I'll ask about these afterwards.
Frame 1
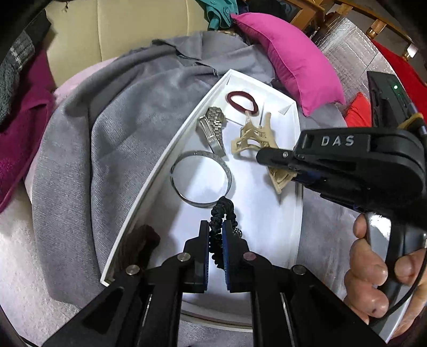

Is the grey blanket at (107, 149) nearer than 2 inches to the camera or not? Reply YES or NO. NO
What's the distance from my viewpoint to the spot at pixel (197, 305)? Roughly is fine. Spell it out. Four inches
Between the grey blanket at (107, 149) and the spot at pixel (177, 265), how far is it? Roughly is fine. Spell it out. Five inches
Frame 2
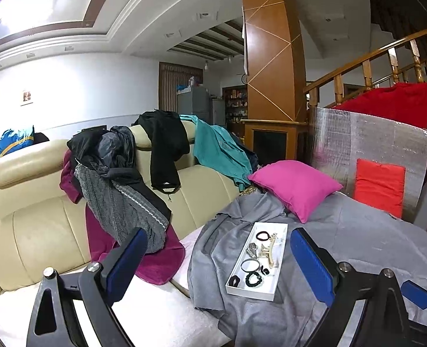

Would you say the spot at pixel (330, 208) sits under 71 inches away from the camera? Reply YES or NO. YES
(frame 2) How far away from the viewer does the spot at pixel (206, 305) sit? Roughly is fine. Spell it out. Sixteen inches
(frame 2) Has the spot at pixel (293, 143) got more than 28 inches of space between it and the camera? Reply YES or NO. YES
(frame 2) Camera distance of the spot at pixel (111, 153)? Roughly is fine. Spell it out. Twenty-four inches
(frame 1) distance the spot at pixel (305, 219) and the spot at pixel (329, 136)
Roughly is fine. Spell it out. Seven inches
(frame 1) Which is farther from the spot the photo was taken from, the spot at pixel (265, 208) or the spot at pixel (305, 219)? The spot at pixel (305, 219)
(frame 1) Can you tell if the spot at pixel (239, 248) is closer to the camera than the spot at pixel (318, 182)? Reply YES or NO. YES
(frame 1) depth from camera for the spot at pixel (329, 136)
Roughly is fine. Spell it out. Three inches
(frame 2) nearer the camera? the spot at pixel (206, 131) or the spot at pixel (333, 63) The spot at pixel (206, 131)
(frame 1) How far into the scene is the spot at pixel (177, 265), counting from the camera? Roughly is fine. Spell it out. Three inches
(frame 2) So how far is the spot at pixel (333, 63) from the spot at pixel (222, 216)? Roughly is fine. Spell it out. One hundred eighty-two inches
